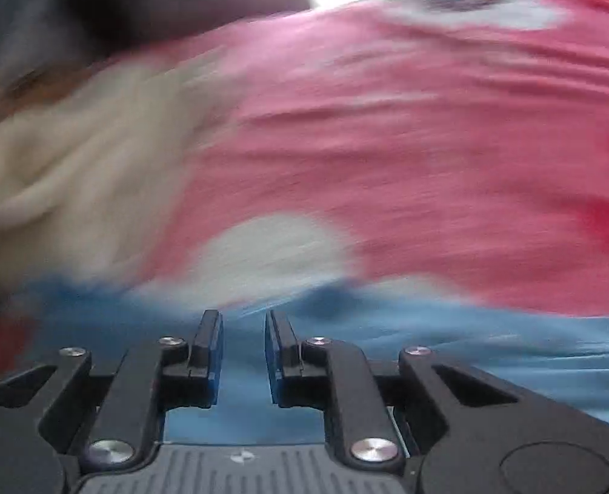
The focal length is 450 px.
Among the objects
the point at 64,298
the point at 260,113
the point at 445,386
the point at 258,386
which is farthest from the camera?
the point at 260,113

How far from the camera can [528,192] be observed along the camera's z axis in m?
0.250

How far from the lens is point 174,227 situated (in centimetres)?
28.9

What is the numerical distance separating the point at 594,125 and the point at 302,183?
22.0 centimetres

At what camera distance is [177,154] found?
33.7 cm

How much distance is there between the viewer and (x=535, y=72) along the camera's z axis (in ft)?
1.060

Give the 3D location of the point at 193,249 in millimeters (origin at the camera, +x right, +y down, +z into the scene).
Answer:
(-68, 2, 273)

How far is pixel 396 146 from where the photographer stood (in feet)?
0.971

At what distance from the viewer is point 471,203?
0.254 meters

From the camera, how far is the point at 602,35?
33.9cm

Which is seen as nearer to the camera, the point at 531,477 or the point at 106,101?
the point at 531,477

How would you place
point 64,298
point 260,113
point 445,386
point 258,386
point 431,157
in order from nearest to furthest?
1. point 445,386
2. point 258,386
3. point 64,298
4. point 431,157
5. point 260,113

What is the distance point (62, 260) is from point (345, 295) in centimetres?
15.4

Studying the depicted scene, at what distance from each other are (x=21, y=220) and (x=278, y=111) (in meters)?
0.213

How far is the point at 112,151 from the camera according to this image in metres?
0.282

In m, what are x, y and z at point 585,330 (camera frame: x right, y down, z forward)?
(0.134, 0.041, 0.183)

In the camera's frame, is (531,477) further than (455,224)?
No

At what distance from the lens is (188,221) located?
29.1 centimetres

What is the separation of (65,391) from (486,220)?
231mm

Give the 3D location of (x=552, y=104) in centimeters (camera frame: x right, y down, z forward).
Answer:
(19.2, -10.2, 29.5)

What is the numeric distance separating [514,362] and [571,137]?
179mm

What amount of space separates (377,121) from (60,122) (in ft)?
0.713

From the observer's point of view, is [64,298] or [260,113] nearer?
[64,298]
